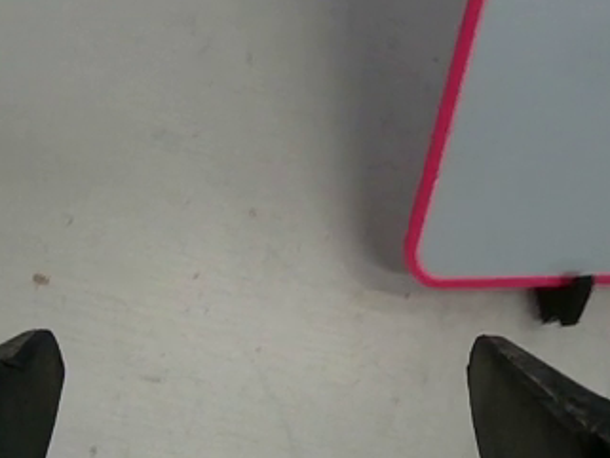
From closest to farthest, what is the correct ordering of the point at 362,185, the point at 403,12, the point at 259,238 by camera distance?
1. the point at 259,238
2. the point at 362,185
3. the point at 403,12

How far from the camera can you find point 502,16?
0.321 m

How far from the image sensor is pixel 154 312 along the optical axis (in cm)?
34.6

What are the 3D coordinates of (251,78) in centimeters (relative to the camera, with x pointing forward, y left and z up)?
(38.6, 2.7, 7.6)

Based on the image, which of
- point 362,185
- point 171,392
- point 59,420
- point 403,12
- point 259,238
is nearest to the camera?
point 59,420

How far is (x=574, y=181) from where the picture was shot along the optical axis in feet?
1.234

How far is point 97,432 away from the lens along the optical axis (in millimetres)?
327

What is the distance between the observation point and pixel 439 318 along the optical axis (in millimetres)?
405

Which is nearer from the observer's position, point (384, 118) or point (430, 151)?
point (430, 151)

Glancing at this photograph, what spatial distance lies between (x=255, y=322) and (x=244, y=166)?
3.07 inches

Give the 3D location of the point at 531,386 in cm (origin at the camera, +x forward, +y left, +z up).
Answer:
(11.2, -3.4, -2.4)

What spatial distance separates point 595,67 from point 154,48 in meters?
0.209

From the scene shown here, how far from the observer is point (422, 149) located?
0.418 m

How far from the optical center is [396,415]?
38.5 centimetres

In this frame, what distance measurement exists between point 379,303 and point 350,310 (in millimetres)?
17

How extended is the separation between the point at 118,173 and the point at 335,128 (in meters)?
0.118

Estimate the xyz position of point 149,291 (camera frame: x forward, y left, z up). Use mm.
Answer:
(347, 73, -29)

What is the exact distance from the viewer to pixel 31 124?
339mm

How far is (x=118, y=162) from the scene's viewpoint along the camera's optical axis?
1.154 feet

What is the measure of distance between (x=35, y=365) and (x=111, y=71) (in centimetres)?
24.9

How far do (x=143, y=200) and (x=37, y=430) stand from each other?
0.743 feet

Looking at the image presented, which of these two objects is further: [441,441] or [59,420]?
[441,441]

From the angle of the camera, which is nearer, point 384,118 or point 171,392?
point 171,392
